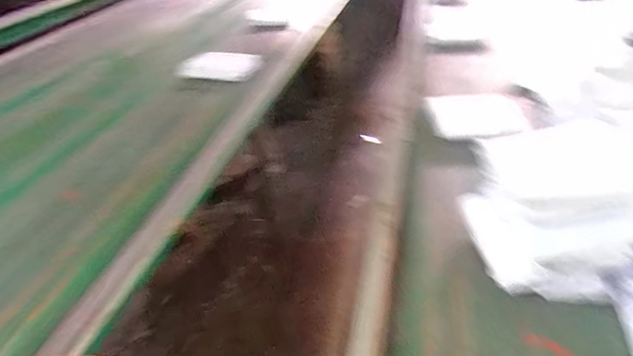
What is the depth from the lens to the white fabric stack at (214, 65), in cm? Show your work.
Edge pixels: (180, 63), (259, 69)
Physical size parallel to the image plane ≈ 31.1 cm
Size in pixels = sqrt((259 - 180)^2 + (69 - 63)^2) = 79 px
Focal length ≈ 400 px
Depth = focal length * physical size / size in pixels = 400 * 31.1 / 79 = 157.5 cm
